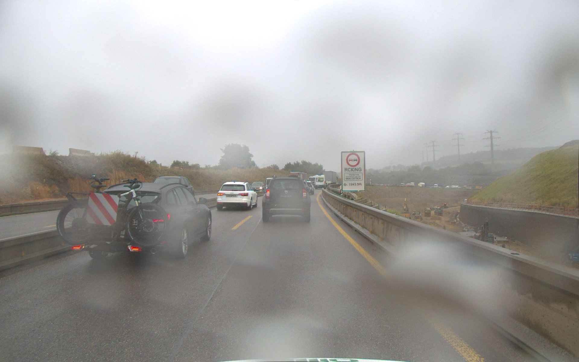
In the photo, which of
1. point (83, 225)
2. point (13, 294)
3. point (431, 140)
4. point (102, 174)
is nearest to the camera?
point (13, 294)

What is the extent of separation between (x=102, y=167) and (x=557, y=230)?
2659 inches

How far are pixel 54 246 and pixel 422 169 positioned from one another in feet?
65.8

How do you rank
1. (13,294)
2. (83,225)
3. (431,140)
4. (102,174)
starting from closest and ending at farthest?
(13,294), (83,225), (431,140), (102,174)

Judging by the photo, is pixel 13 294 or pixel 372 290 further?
pixel 372 290

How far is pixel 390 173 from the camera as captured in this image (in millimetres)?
25091

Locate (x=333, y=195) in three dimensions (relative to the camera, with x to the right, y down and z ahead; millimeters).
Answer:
(2044, 875, 25379)

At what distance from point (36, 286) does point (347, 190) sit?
1921 centimetres

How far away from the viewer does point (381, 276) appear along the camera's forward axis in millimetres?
24597

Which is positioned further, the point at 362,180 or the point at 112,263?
the point at 362,180

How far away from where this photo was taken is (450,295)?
6.38 meters

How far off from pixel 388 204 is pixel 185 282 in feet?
60.4

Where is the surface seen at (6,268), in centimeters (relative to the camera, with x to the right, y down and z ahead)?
(-425, 127, 720)

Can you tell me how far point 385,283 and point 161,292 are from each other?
60.1ft

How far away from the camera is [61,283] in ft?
24.3

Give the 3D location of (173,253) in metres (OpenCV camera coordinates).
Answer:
(-2.05, 1.22, 8.28)

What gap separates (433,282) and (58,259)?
5641 millimetres

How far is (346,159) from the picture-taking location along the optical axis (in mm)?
25340

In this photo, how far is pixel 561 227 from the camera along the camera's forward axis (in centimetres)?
7571

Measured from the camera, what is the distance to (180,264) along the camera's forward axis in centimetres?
828

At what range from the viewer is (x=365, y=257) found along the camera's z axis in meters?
24.9

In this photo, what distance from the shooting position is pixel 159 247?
825 centimetres

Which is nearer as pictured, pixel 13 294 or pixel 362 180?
pixel 13 294
